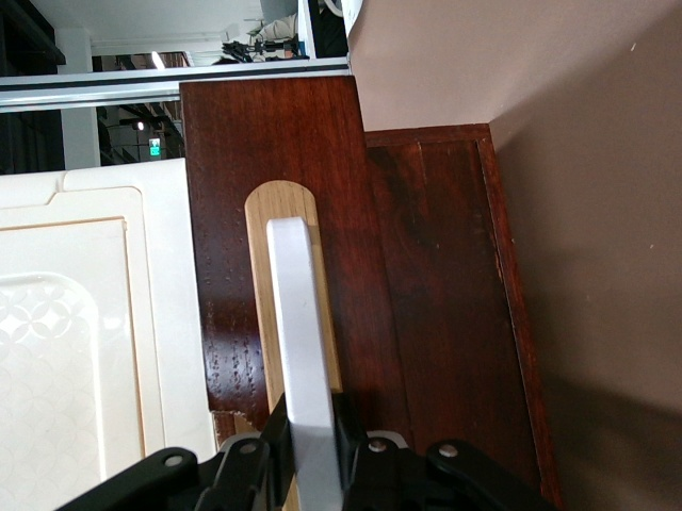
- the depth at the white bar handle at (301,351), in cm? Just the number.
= 13.8
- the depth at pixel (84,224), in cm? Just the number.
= 25.4
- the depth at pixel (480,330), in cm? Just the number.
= 27.0
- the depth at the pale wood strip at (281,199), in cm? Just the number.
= 17.2
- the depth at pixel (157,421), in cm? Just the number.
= 24.5
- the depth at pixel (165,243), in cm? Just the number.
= 25.7
